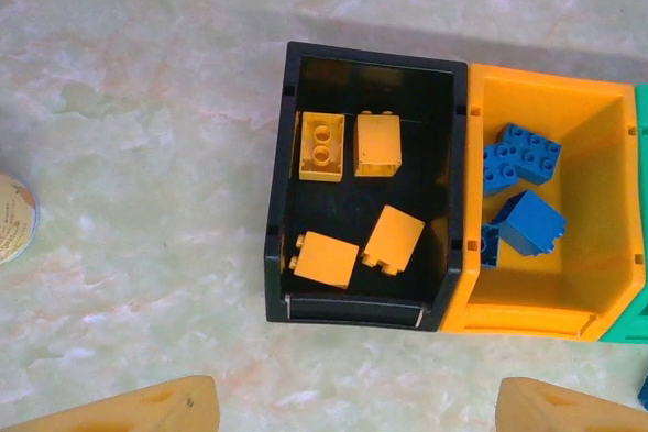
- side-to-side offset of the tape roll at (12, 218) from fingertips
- Estimate: 23.6 centimetres to the left.
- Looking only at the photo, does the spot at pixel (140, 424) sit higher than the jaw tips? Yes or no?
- No.
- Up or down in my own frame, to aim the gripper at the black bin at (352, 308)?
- It's down.
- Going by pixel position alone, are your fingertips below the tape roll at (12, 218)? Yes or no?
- Yes.
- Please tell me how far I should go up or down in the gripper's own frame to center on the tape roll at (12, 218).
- Move 5.9 centimetres down.
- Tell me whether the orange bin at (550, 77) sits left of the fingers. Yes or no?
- no
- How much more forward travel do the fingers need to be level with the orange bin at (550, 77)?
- Close to 24.2 centimetres.
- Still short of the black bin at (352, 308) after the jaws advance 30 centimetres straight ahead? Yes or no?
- no
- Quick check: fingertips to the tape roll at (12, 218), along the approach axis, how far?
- Roughly 18.7 centimetres ahead of the tips.
